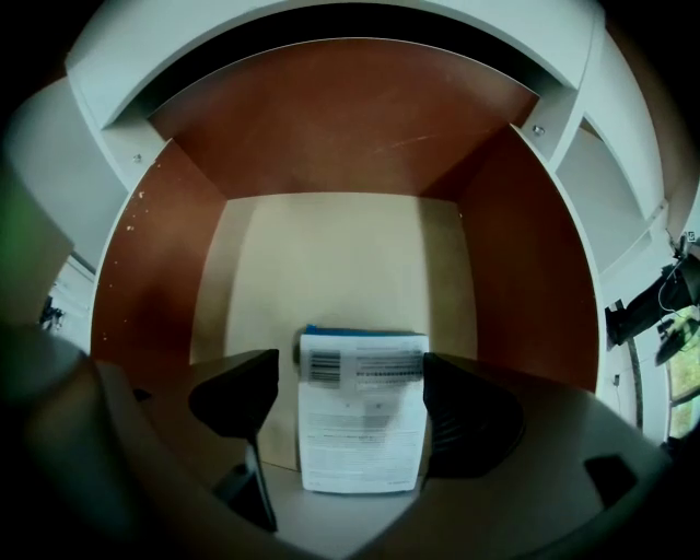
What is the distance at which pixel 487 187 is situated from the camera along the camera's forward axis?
0.104 metres

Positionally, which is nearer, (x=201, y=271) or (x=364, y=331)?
(x=364, y=331)

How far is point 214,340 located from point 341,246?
14.9cm

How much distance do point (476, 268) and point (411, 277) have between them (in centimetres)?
6.2

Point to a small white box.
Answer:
[361, 410]

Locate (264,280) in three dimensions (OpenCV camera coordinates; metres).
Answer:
(-0.075, 0.004, 0.138)

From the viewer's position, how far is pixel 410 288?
131 millimetres

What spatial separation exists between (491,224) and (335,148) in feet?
0.459

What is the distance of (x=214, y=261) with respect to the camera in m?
0.147

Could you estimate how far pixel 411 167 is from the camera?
0.407 feet

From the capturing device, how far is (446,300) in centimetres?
12.7

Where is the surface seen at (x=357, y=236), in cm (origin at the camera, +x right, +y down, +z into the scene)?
(0.8, -3.5, 14.5)

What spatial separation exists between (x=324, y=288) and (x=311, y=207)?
83mm

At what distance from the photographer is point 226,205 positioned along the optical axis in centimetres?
16.5

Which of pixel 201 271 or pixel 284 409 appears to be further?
pixel 201 271

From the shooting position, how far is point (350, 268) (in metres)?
0.138

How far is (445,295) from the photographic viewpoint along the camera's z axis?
12.8cm
